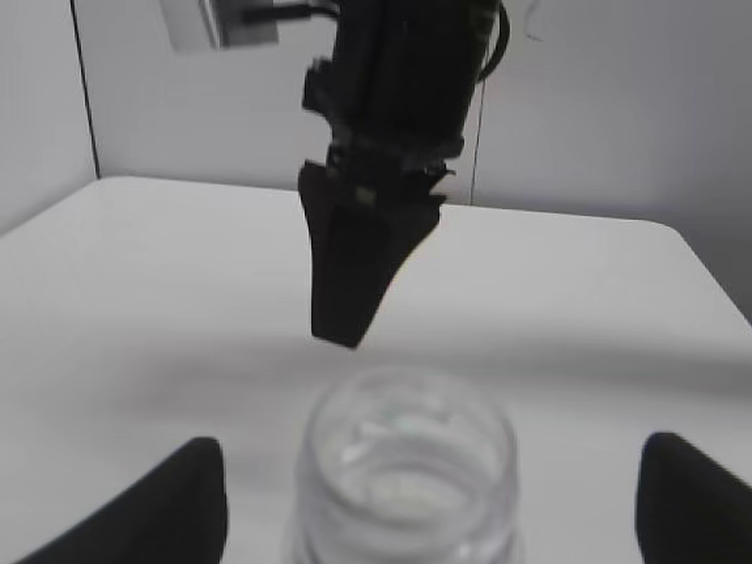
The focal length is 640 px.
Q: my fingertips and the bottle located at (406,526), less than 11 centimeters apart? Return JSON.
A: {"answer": false}
